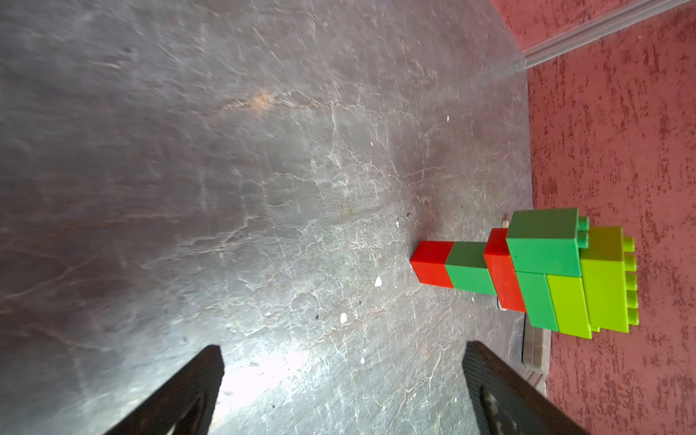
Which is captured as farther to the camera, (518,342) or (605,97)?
(605,97)

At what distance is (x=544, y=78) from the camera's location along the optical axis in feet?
2.202

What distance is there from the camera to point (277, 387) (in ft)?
0.530

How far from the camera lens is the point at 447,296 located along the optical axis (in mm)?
322

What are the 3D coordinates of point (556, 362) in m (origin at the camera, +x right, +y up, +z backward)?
(0.523, -0.341, -0.637)

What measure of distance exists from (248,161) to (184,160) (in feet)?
0.114

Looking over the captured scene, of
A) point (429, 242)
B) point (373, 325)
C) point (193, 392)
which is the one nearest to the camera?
point (193, 392)

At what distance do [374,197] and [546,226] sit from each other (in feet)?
0.426

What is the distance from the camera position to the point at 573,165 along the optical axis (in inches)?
24.57

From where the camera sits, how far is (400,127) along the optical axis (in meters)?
0.267

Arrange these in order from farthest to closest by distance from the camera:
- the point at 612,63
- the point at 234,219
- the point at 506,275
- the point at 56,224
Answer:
1. the point at 612,63
2. the point at 506,275
3. the point at 234,219
4. the point at 56,224

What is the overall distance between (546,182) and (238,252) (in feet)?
2.582

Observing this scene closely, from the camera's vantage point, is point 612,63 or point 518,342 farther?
point 612,63

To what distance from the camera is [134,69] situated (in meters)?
0.118

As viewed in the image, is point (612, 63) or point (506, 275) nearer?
point (506, 275)

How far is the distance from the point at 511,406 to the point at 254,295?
0.132 meters

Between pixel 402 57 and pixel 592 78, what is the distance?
640mm

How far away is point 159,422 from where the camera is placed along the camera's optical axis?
6.3 cm

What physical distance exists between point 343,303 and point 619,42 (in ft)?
2.787

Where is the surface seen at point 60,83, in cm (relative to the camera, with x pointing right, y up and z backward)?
(-12.1, 5.3, -10.1)

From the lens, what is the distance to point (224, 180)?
5.65 inches

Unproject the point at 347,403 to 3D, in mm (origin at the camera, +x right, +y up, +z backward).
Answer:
(-1, -140, -201)

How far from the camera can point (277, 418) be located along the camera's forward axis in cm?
16.1
